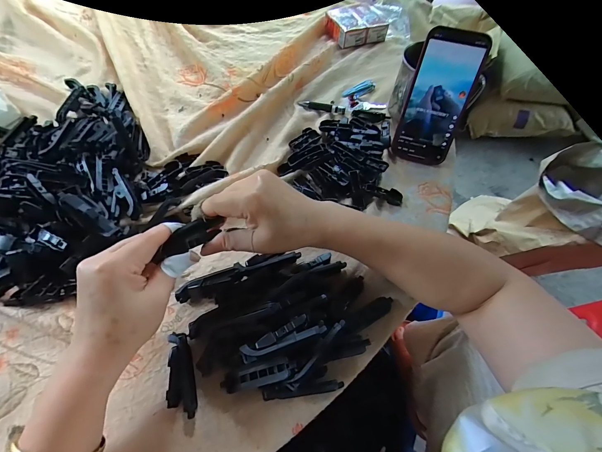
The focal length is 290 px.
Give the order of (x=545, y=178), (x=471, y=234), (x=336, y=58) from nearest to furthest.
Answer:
(x=336, y=58) < (x=545, y=178) < (x=471, y=234)

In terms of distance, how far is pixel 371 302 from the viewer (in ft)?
1.02

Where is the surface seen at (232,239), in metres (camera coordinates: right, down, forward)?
(-0.061, 0.012, 0.260)

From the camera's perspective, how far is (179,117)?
1.523 feet

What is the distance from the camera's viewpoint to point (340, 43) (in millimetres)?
584

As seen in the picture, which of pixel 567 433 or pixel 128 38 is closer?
pixel 567 433

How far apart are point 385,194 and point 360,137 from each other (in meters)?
0.10

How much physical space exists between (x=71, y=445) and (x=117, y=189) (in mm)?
268

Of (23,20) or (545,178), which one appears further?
(545,178)

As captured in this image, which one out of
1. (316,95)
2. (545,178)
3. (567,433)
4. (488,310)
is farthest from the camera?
(545,178)

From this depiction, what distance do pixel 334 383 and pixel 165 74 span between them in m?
0.55

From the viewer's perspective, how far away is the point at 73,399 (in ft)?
0.65

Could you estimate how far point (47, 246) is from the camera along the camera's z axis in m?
0.31

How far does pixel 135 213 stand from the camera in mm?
363

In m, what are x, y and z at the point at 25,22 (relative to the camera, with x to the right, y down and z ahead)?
(-0.557, -0.412, 0.590)

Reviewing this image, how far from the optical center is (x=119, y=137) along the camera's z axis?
0.39 metres

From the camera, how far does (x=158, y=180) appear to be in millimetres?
371

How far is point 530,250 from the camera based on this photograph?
944 millimetres

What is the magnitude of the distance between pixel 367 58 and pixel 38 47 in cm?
65.4

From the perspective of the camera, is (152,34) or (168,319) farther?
(152,34)

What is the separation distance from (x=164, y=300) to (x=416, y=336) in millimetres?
524

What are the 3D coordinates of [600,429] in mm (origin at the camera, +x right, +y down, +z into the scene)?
(179, 121, 174)

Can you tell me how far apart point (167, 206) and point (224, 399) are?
22.2cm
